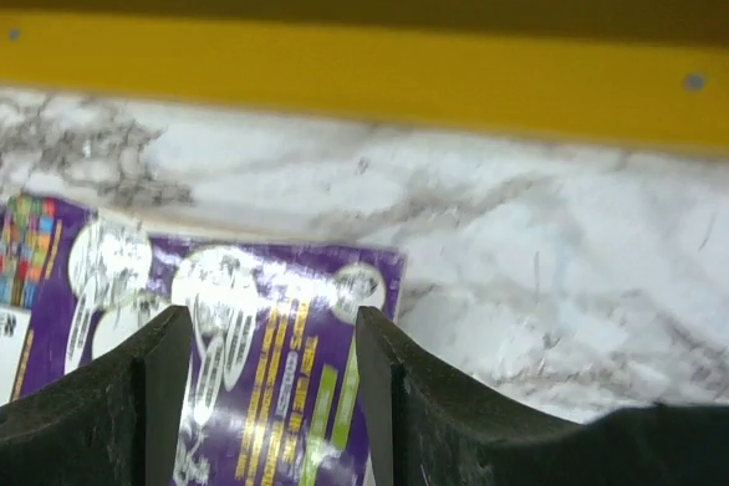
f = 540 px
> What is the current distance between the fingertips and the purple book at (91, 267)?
The fingertips are 13.1 centimeters from the purple book at (91, 267).
